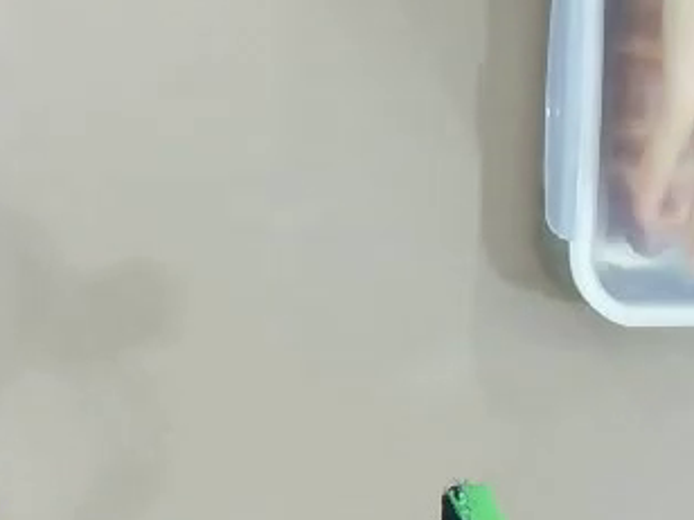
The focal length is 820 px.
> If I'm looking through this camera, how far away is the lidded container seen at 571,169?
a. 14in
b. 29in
a
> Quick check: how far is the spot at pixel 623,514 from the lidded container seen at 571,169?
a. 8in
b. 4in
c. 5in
a
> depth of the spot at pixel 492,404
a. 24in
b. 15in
b
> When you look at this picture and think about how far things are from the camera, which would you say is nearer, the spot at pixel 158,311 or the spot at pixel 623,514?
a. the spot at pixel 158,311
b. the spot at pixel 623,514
a
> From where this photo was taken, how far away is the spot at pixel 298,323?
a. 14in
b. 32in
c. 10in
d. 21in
a
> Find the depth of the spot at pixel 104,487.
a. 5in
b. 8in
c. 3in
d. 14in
d
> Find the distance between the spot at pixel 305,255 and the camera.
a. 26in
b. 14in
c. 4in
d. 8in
b
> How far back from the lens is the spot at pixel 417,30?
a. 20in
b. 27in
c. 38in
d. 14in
d
